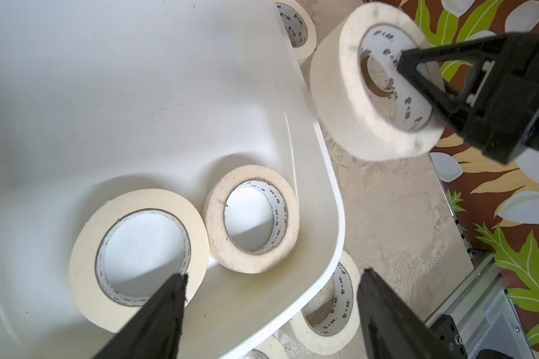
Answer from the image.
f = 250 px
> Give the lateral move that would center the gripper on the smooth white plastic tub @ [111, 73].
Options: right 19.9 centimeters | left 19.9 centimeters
left 19.9 centimeters
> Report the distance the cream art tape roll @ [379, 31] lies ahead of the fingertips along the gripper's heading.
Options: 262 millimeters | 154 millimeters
154 millimeters
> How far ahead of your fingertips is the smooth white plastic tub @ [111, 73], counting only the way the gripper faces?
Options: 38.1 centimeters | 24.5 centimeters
24.5 centimeters
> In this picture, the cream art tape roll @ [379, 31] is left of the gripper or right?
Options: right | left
right
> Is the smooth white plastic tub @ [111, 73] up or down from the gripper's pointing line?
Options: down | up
up
